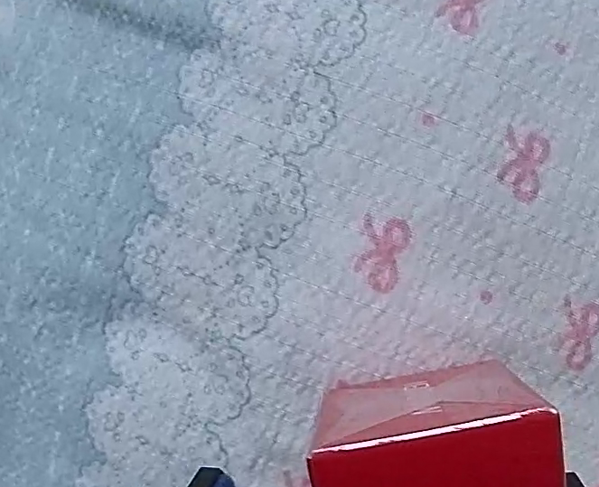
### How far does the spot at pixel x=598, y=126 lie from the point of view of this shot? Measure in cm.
Depth: 11.2cm.

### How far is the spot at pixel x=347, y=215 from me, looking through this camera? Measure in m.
I'd estimate 0.118m.

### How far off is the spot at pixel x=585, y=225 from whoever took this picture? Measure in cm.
That's 11.2cm.

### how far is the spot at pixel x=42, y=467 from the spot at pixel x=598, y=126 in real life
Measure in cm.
Best guess: 16.0cm.

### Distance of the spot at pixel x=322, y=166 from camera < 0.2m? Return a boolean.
True

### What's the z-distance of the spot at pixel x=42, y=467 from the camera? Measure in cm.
The depth is 12.7cm.

